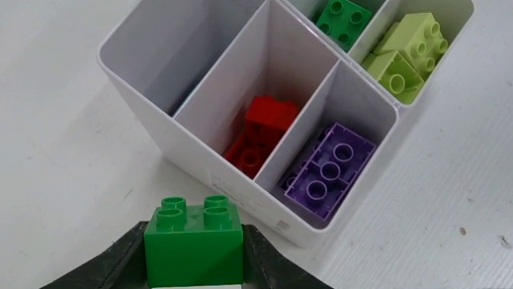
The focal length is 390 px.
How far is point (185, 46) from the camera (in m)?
0.260
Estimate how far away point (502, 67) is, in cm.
30.8
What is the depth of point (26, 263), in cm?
31.0
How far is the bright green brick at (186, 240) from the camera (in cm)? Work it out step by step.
Real span ≈ 3.1 cm
Edges: (144, 242), (242, 239)
Apparent span = √((242 - 144)² + (242 - 239)²) = 98 px
Depth = focal length × real span / apparent span = 390 × 3.1 / 98 = 12.3 cm
